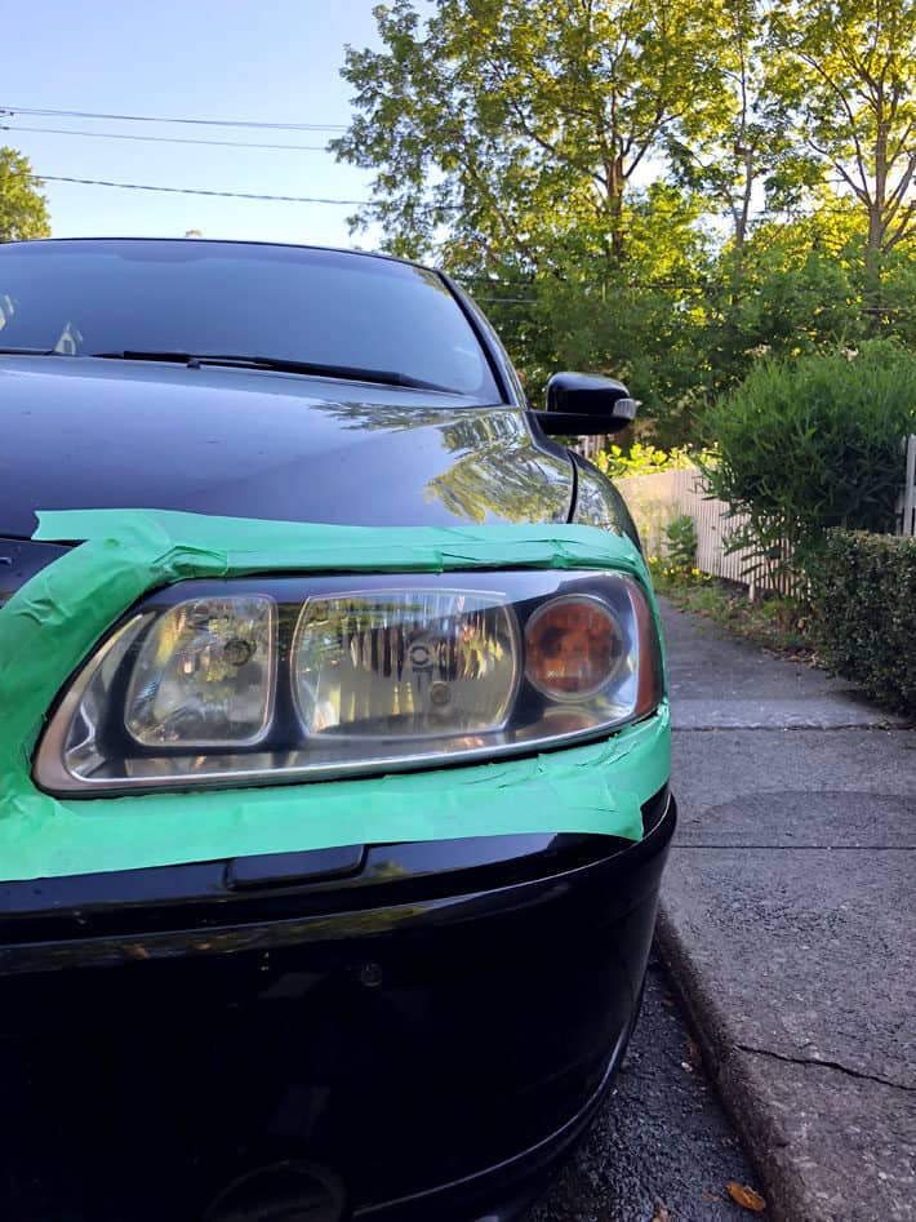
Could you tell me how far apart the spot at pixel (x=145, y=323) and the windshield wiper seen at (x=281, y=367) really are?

0.9 feet

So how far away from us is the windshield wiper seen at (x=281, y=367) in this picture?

7.4 feet

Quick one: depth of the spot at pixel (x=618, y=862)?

5.7 feet

